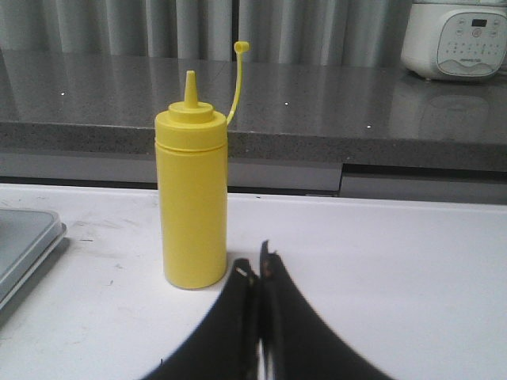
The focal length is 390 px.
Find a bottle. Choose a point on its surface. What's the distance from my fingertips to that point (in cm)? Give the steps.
Where the fingertips would meet: at (261, 287), depth ≈ 11.7 cm
Bottle: at (191, 130), depth ≈ 30.4 cm
Forward = object depth − fingertip depth = 30.4 − 11.7 = 18.7 cm
Right of the fingertips ≈ -5.0 cm
Down from the fingertips ≈ -7.1 cm
Total distance = √(forward² + right² + down²) = √(18.7² + (-5.0)² + (-7.1)²) = 20.6 cm
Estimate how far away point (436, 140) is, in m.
0.52
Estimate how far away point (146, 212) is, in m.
0.51
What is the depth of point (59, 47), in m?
1.12
